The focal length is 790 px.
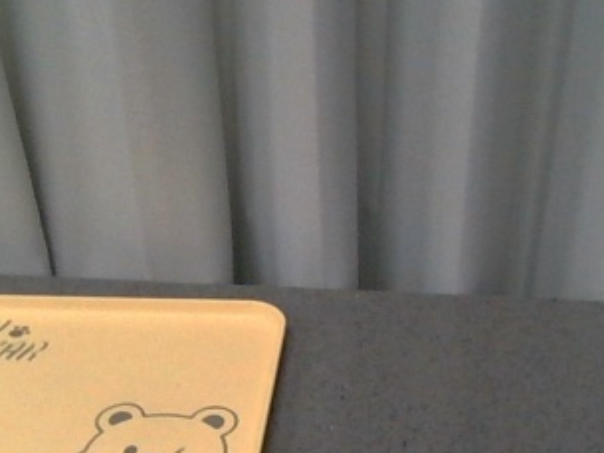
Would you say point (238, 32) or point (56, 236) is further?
point (56, 236)

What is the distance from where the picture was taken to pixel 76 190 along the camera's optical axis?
68.5 centimetres

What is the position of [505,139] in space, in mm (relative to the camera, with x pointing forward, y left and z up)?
(640, -165, 69)

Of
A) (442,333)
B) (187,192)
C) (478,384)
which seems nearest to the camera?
(478,384)

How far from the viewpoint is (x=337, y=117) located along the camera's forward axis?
24.96 inches

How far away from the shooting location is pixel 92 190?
0.679 metres

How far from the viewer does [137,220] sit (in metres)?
0.680

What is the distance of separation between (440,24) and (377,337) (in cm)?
24.2

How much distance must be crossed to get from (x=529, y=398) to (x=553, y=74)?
26.1cm

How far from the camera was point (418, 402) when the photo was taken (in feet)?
1.777

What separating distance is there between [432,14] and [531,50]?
3.32 inches

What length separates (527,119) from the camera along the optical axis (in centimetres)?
64.5

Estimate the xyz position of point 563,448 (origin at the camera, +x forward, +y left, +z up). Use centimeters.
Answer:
(49.3, -17.0, -14.4)

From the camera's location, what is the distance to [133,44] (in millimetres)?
604

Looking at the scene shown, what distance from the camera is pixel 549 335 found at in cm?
61.4

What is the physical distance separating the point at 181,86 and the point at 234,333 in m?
0.196

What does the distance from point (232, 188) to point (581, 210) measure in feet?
0.972

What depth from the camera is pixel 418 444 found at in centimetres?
50.2

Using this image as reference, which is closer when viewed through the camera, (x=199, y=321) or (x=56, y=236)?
(x=199, y=321)

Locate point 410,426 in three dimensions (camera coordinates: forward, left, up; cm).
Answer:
(51.7, -7.3, -13.5)

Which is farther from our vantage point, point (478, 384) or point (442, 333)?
point (442, 333)

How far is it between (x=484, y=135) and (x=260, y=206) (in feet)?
0.649

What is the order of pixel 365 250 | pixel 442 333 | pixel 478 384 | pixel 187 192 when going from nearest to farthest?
pixel 478 384 → pixel 442 333 → pixel 187 192 → pixel 365 250
